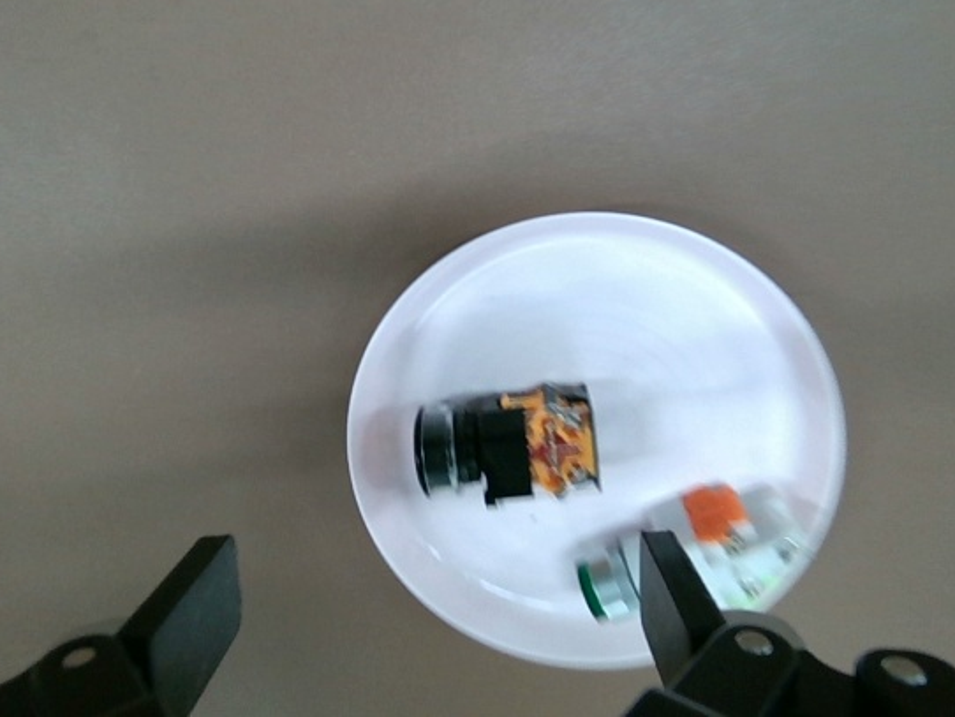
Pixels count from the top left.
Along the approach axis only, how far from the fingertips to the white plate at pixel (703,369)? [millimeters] approx. 99 millimeters
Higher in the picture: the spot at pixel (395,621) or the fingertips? the fingertips
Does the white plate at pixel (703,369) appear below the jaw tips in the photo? no
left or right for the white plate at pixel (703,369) right
